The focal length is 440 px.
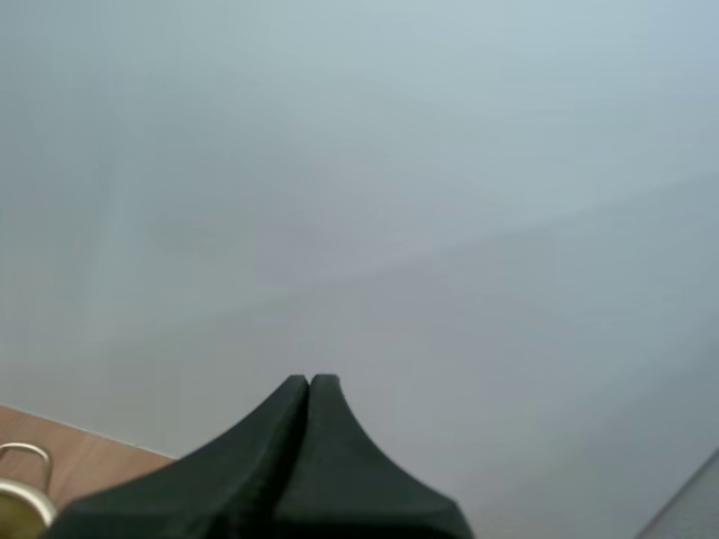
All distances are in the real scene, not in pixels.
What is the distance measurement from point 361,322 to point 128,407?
0.30 m

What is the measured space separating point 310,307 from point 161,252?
15.0 cm

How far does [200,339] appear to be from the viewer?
17.68 inches

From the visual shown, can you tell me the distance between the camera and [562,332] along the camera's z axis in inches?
16.07

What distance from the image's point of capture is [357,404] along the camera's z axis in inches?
18.37

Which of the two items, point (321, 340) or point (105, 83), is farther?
point (321, 340)

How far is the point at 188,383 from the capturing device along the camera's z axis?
477 millimetres

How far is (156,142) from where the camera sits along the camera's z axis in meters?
0.36

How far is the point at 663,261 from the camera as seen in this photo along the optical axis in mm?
371

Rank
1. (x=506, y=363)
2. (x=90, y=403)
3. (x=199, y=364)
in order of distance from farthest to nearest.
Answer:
(x=90, y=403)
(x=199, y=364)
(x=506, y=363)

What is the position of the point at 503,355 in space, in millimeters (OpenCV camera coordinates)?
(138, 79, 424)

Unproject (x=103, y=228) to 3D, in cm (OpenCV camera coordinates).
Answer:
(-24.1, -4.3, 40.3)

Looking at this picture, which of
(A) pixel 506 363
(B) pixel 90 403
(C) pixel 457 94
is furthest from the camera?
(B) pixel 90 403

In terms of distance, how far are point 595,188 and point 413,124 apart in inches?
6.15

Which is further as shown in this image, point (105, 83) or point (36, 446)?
point (36, 446)

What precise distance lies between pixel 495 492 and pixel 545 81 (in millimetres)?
439

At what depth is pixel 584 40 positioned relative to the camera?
12.16 inches

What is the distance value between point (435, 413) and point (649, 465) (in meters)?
0.24

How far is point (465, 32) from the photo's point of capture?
12.30 inches

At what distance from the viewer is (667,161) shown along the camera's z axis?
33.7cm

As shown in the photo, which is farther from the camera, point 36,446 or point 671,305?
point 36,446

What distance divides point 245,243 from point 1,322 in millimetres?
300

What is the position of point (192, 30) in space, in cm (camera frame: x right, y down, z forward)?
(-12.8, -18.3, 32.4)
